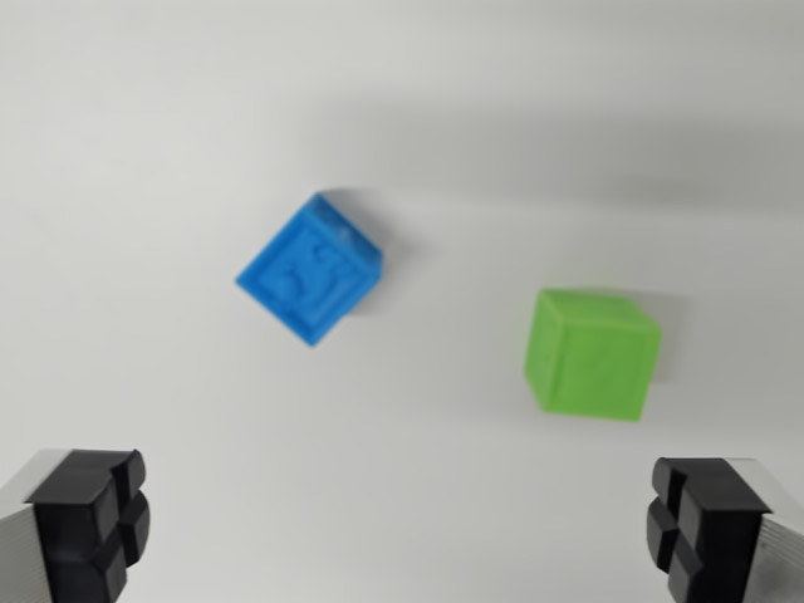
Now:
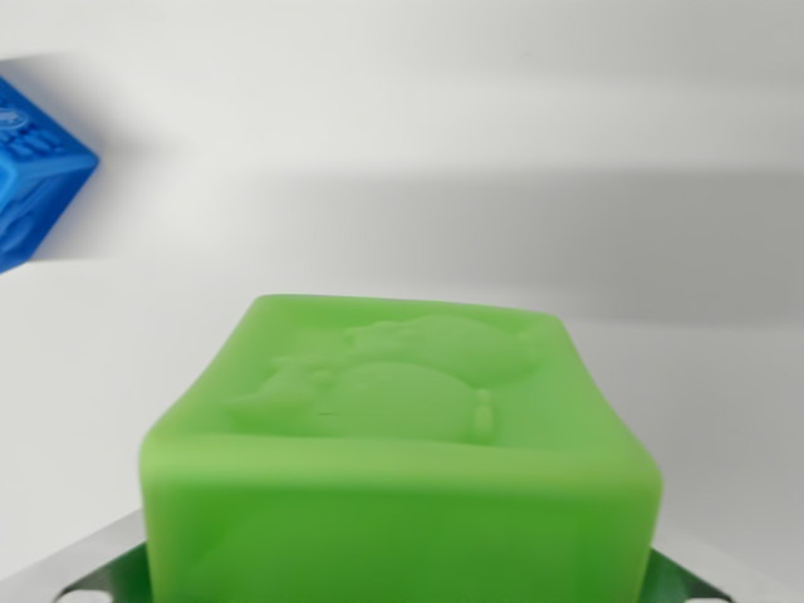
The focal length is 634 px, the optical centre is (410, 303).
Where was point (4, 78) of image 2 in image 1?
[329, 203]
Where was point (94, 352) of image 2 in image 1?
[360, 376]
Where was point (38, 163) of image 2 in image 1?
[375, 266]
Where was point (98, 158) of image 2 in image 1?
[383, 254]
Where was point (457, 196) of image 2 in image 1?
[610, 282]
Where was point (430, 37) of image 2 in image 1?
[602, 186]
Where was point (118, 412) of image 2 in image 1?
[370, 416]
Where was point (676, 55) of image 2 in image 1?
[755, 201]
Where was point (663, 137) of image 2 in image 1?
[744, 250]
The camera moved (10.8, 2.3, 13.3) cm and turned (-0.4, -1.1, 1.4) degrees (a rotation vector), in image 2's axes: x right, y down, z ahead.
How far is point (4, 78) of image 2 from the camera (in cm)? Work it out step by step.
In image 1: (329, 203)
Lens distortion: small
Without the rotation = (329, 203) rotated by (0.4, 1.1, -1.4) degrees = (339, 201)
Shift in x = 339 − 4 = 335 px
Pixels from centre = 339 − 410 = -71 px
Depth = (focal length × move right − pixels from centre × move ahead) ÷ shift = (634 × 10.8 − (-71) × 13.3) ÷ 335 = (6847.2 − (-944.3)) ÷ 335 = 7791.5 ÷ 335 = 23.3 cm
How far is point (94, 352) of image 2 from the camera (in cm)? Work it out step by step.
In image 1: (360, 376)
Lens distortion: small
Without the rotation = (360, 376) rotated by (0.4, 1.1, -1.4) degrees = (374, 372)
Shift in x = 374 − 94 = 280 px
Pixels from centre = 374 − 410 = -36 px
Depth = (focal length × move right − pixels from centre × move ahead) ÷ shift = (634 × 10.8 − (-36) × 13.3) ÷ 280 = (6847.2 − (-478.8)) ÷ 280 = 7326 ÷ 280 = 26.2 cm
